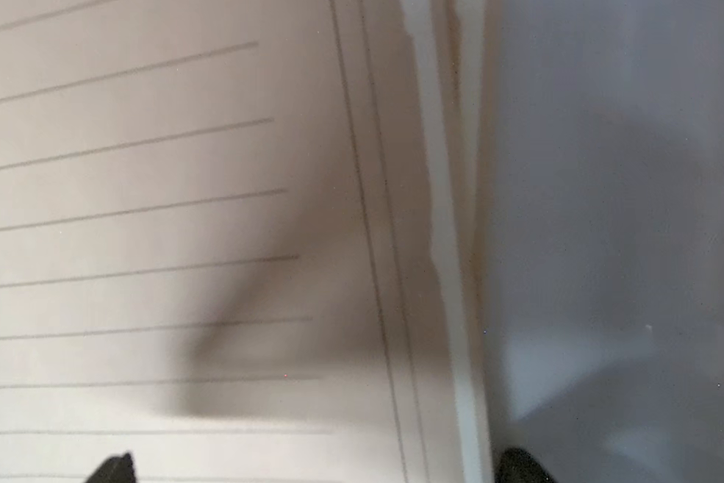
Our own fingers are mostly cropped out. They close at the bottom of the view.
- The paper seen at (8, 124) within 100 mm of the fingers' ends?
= yes
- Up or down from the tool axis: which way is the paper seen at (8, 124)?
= up
